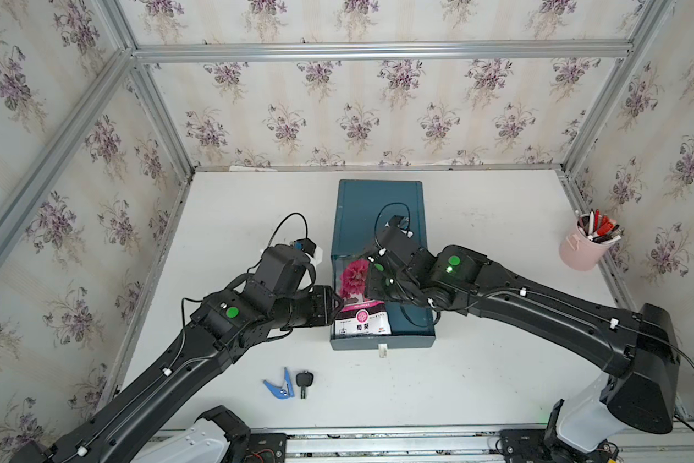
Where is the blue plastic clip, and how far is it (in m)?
(286, 391), 0.801 m
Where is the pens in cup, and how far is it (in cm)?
(598, 229), 96.9 cm
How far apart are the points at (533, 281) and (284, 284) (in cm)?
33.1
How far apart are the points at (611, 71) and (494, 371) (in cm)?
79.6
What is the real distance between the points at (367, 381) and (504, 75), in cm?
82.1
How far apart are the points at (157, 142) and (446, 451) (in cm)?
102.9
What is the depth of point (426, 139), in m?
1.205
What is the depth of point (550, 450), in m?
0.669
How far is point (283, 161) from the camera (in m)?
1.244
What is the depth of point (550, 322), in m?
0.460
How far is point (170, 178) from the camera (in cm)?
117.4
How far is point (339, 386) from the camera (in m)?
0.826
